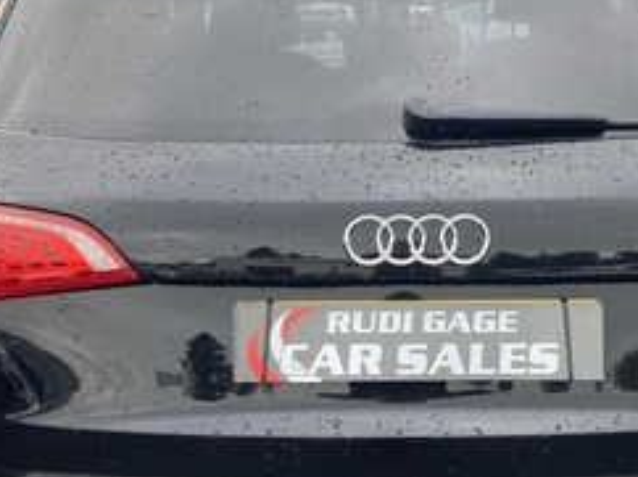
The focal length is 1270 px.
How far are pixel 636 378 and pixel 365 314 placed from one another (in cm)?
44

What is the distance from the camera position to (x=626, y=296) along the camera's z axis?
196 centimetres

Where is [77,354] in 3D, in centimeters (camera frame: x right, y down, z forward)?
(-38, 18, 203)

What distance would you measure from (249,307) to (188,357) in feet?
0.42

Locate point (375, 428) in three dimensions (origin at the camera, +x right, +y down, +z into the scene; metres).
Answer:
(0.09, 0.30, 1.98)

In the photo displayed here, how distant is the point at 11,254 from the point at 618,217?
0.96 meters

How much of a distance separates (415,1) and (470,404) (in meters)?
0.74

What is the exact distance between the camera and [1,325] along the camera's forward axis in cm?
206

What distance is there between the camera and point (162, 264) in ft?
6.56

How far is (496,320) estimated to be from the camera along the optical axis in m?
1.96

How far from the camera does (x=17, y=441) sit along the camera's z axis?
2067 mm

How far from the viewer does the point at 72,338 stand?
203 cm

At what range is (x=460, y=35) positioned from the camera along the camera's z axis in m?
2.22

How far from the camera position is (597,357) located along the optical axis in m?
1.97

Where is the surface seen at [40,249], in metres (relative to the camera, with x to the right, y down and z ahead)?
(-0.44, 0.02, 2.04)

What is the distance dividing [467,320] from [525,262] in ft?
0.42

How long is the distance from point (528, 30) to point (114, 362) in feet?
2.99

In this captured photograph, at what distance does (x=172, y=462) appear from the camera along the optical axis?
6.60ft
